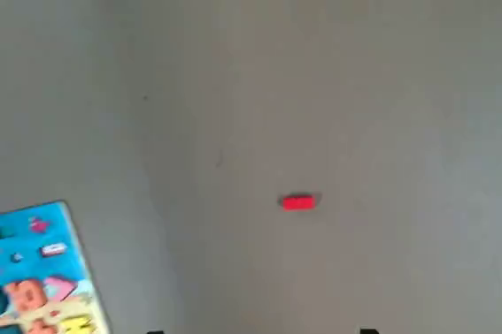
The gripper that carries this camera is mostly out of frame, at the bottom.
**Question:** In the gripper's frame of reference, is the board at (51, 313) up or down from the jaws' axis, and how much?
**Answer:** 3.8 inches down.

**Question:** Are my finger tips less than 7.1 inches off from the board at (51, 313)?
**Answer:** No.

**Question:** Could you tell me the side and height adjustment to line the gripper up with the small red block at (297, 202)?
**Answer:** 0.8 inches to the right and 1.7 inches up.

